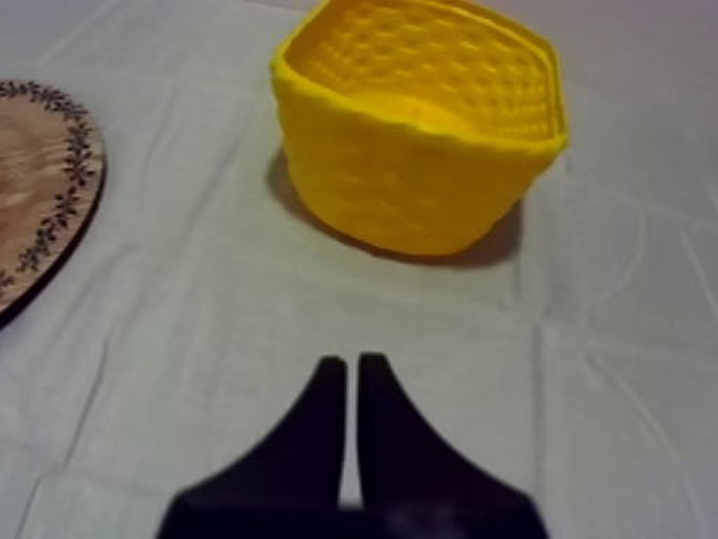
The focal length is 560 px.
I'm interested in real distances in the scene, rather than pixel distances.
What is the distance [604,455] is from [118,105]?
446 mm

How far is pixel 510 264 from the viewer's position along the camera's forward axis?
0.378m

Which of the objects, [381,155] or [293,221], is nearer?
[381,155]

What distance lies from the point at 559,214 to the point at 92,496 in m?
0.382

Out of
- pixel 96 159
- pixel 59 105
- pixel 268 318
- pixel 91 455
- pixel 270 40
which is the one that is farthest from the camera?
pixel 270 40

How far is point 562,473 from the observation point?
279 millimetres

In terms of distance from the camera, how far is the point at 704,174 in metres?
0.534

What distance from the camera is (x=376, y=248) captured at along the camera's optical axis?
365mm

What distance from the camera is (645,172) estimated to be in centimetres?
50.1

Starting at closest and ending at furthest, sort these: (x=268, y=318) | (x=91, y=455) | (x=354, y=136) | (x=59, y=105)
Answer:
1. (x=91, y=455)
2. (x=354, y=136)
3. (x=268, y=318)
4. (x=59, y=105)

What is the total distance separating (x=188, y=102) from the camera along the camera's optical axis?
440mm

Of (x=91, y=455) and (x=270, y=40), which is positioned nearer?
(x=91, y=455)

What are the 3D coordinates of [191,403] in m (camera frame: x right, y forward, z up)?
(-0.086, 0.272, -0.069)

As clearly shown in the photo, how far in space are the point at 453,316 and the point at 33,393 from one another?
249mm

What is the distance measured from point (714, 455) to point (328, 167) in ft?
1.020

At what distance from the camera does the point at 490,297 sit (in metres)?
0.355

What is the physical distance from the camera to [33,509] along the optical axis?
21.5 cm

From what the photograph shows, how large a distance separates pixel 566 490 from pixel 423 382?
0.336 ft

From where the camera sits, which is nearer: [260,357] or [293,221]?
[260,357]

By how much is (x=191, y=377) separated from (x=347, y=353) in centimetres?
8.7

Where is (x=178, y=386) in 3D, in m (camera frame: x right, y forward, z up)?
(-0.095, 0.277, -0.061)

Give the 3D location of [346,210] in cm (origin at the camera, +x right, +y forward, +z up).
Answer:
(-0.8, 34.0, 3.6)

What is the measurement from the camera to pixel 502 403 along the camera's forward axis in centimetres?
30.4
